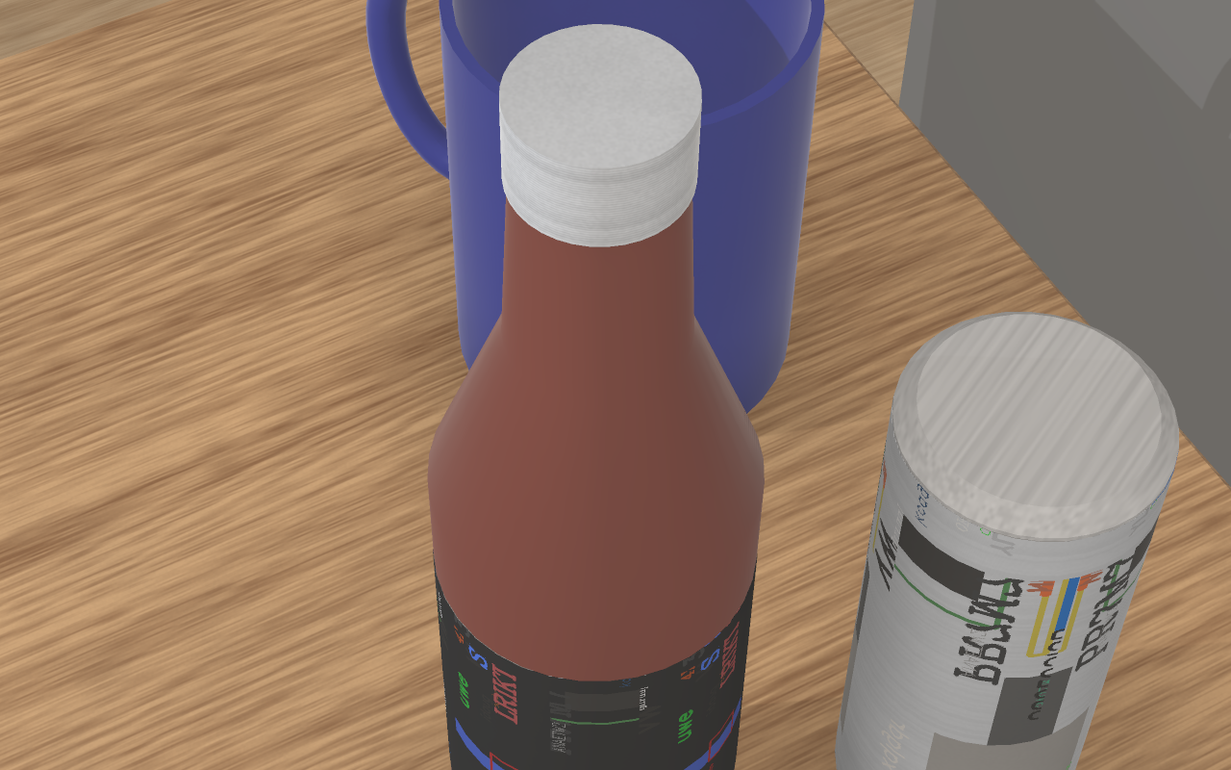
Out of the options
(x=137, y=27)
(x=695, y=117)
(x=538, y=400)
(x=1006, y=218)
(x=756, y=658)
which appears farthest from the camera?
(x=1006, y=218)

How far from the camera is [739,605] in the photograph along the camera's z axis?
1.429 ft

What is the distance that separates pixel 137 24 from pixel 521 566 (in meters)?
0.341

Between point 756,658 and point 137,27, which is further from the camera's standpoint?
point 137,27

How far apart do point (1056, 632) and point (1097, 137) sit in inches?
15.70

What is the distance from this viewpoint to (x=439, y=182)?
658mm

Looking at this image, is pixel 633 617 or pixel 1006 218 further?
pixel 1006 218

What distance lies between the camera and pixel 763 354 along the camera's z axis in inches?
23.49

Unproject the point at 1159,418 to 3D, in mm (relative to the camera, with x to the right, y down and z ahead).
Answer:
(100, 6, 441)

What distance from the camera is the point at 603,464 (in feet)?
1.288

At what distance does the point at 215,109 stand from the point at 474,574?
295 millimetres

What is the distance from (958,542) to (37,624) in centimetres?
24.0

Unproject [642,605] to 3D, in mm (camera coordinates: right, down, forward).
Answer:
(5, 38, 409)

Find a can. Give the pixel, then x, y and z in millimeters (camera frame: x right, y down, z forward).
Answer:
(1003, 546), at (70, 29, 433)

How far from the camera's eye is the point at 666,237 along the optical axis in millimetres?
364

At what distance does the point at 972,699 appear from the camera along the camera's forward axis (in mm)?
474

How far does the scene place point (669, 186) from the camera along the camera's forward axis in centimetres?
35.4

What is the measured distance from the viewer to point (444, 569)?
42.9 centimetres
